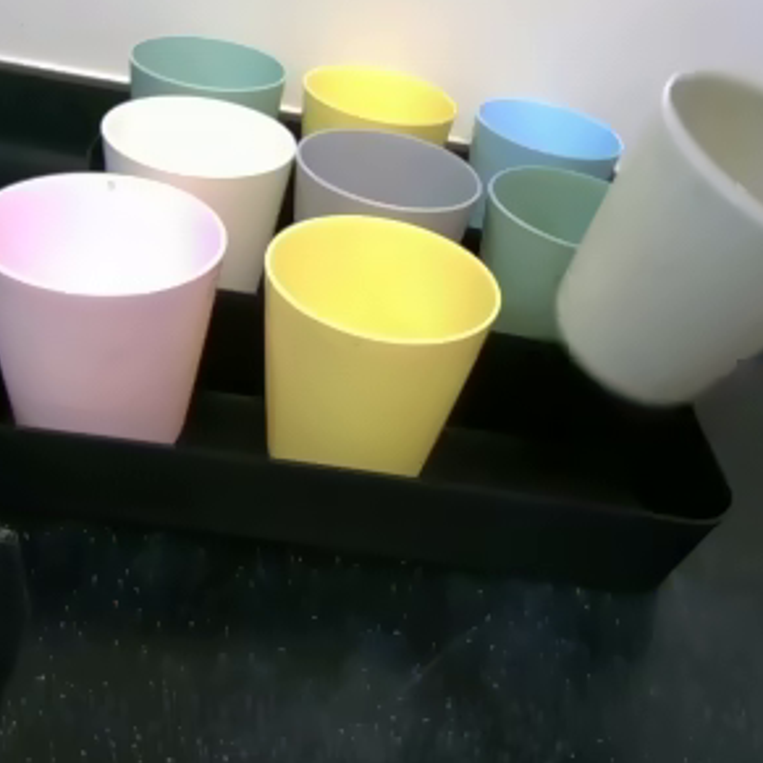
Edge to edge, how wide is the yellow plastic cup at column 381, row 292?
I'd say 65 mm.
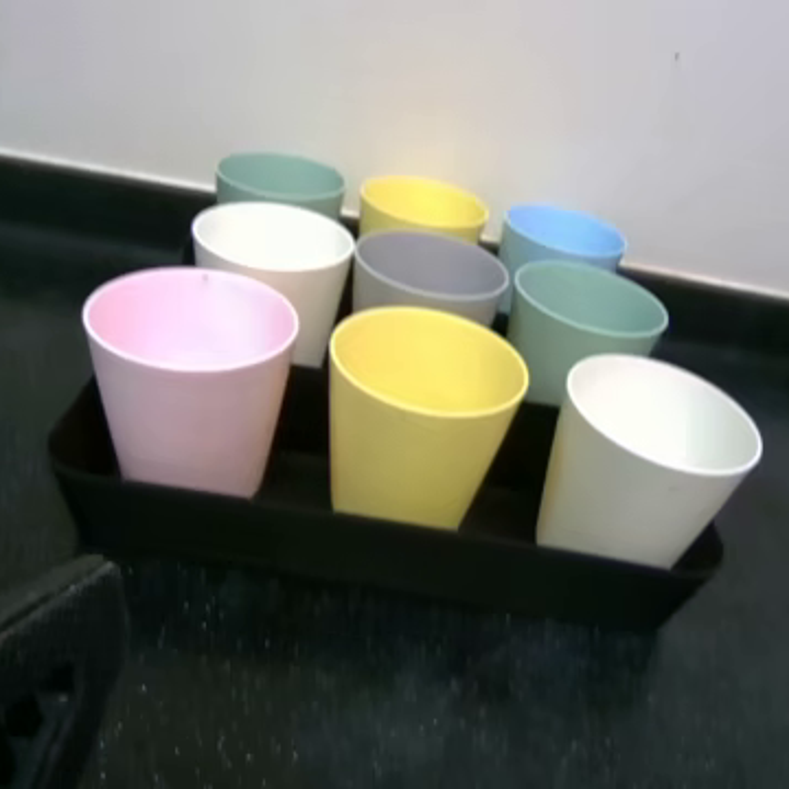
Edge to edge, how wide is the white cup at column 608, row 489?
I'd say 66 mm.
